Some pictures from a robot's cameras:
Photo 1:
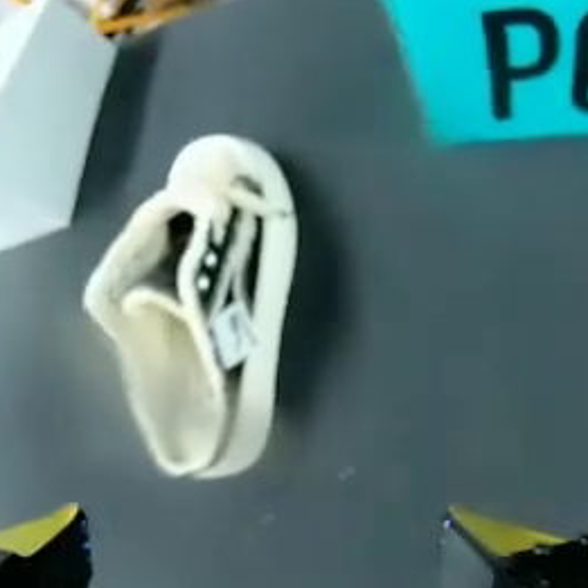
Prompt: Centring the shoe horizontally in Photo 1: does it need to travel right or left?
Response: Right

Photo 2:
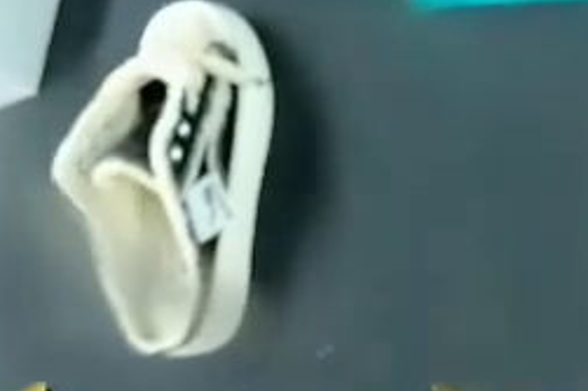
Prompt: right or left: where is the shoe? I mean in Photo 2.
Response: Left

